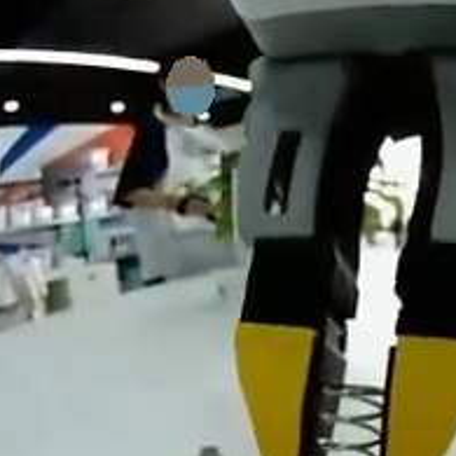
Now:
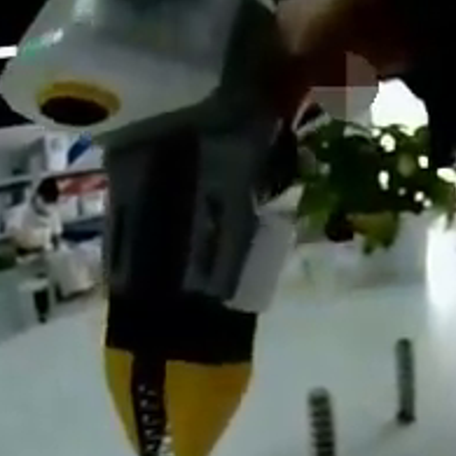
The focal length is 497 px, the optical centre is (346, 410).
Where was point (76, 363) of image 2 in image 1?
out of view
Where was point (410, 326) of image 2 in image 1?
hidden
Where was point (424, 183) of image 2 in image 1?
hidden
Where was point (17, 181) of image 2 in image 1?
out of view
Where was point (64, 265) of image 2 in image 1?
out of view
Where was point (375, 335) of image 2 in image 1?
hidden
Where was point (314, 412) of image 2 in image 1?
out of view
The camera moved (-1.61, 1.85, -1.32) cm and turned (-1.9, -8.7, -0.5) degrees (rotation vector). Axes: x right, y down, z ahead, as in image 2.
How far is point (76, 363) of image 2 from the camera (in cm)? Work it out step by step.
Same point in image 1: out of view, so can't triangulate
Depth: about 62.1 cm
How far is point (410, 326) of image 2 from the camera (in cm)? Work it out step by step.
Same point in image 1: hidden, so can't triangulate
Depth: about 59.6 cm
